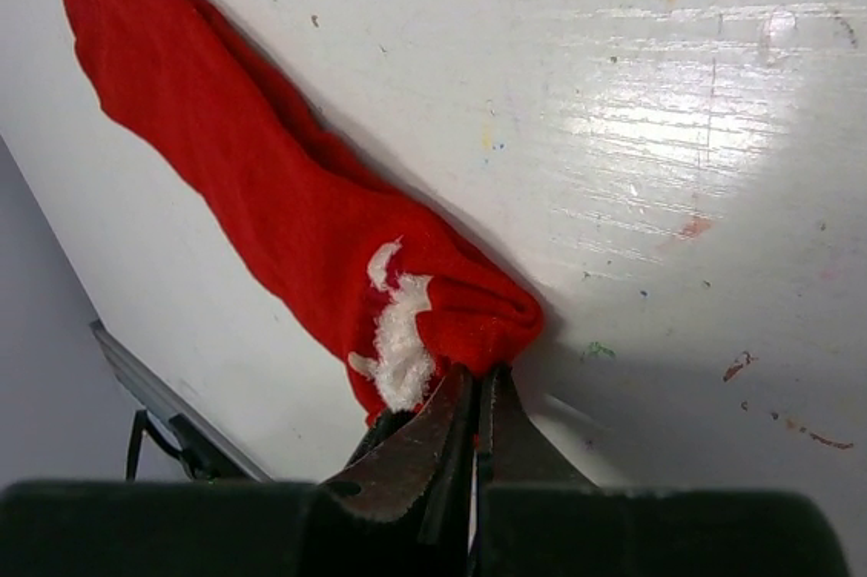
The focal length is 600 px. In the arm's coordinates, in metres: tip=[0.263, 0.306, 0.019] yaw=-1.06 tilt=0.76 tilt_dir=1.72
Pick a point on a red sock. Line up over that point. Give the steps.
Red sock: at (261, 183)
Where the gripper would land: (506, 359)
Error right in the picture ≈ -0.085 m
Error up in the picture ≈ 0.028 m
Picture right, in the arm's axes = (cos(yaw), sin(yaw)) = (cos(-1.06), sin(-1.06)) = (0.489, -0.872)
Picture up, in the arm's axes = (-sin(yaw), cos(yaw)) = (0.872, 0.489)
Move = error right × picture right + error up × picture up = -0.085 × (0.489, -0.872) + 0.028 × (0.872, 0.489) = (-0.017, 0.088) m
Goal = tip + move = (0.263, 0.306) + (-0.017, 0.088) = (0.246, 0.394) m
Length of the move = √((-0.017)² + 0.088²) = 0.090 m
Lined up before moving (within 0.02 m)? 0.090 ≥ 0.02, so no
